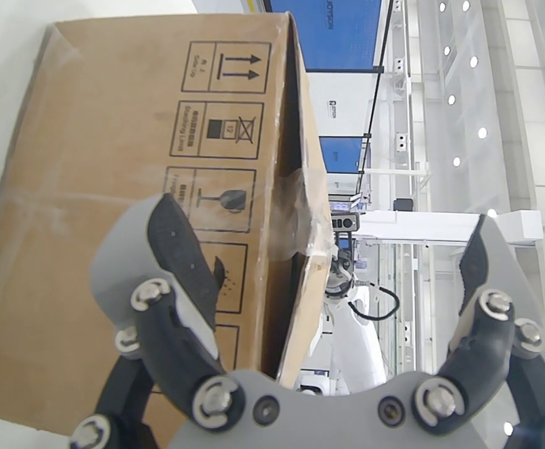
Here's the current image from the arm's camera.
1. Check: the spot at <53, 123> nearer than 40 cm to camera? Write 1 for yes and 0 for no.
1
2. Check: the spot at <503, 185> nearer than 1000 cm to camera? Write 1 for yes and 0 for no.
1
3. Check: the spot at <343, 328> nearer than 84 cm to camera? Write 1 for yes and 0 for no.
1
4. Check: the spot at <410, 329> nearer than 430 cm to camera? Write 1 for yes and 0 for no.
0
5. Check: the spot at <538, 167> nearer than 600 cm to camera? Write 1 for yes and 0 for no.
1
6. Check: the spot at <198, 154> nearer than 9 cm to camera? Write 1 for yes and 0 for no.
0
